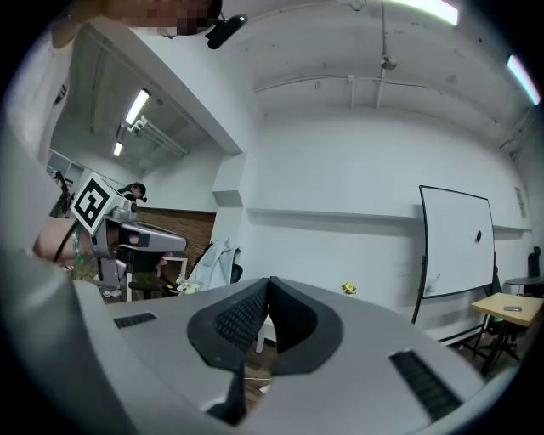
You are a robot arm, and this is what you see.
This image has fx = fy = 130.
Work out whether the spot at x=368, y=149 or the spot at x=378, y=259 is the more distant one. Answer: the spot at x=368, y=149
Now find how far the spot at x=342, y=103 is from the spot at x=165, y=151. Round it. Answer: around 15 feet
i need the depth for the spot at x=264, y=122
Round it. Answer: around 6 feet
